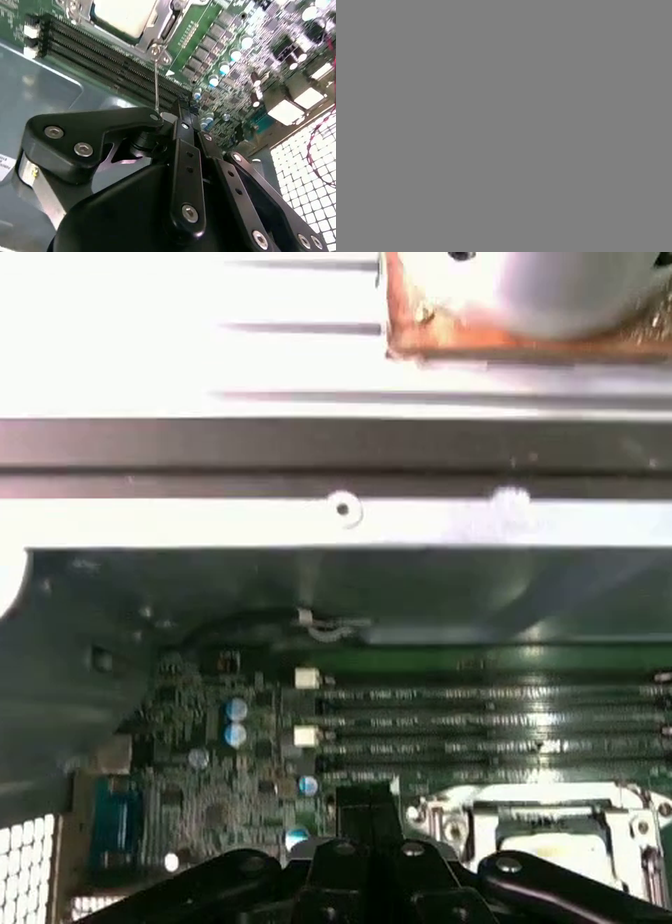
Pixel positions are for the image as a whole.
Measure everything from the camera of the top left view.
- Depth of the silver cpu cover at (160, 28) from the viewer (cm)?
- about 15.9 cm
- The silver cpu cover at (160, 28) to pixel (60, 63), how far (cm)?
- about 10.6 cm
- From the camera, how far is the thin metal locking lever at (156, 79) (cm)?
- about 19.0 cm
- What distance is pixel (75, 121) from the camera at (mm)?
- about 81 mm
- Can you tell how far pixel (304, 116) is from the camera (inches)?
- about 6.5 in
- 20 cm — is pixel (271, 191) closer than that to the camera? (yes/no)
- yes
